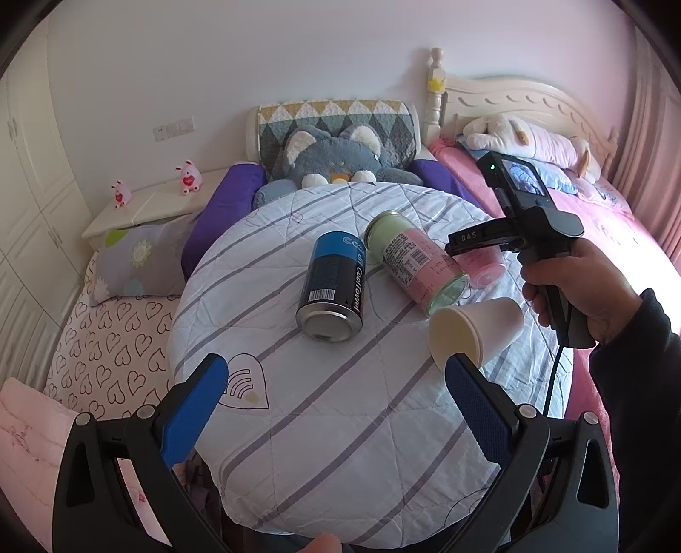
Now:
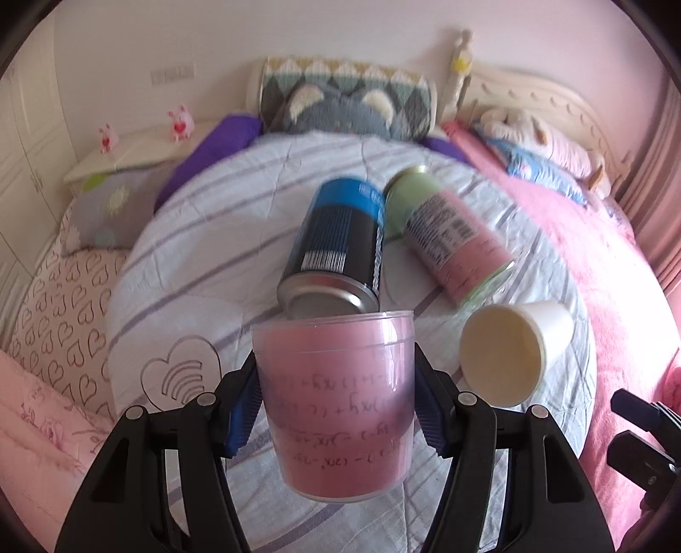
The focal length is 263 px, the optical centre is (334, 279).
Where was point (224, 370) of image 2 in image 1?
[266, 372]
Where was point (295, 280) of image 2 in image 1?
[305, 309]
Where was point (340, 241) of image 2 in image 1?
[331, 281]
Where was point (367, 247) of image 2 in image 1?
[351, 282]
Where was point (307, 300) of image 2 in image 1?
[314, 320]
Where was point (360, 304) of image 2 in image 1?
[349, 321]
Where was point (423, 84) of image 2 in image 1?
[404, 110]
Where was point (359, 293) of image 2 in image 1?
[347, 314]
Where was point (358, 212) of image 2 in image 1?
[343, 257]
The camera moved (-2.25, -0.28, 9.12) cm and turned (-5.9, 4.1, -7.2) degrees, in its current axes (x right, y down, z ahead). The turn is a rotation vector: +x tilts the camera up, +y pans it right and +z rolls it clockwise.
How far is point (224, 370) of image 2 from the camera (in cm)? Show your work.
In image 1: (266, 372)
Lens distortion: too large to triangulate
Estimated depth ≈ 15.6 cm
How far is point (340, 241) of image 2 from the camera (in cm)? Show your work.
In image 1: (331, 281)
Lens distortion: small
Corrected for the turn = (331, 281) rotated by (5.9, -4.1, 7.2) degrees = (314, 252)
Shift in x = 314 - 340 = -26 px
Pixels from centre = 314 - 334 = -20 px
Depth = (focal length × move right - pixels from centre × move ahead) / shift = (263 × (-2.25) - (-20) × 9.12) / (-26) = (-591.75 - (-182.4)) / (-26) = -409.35 / (-26) = 15.7 cm
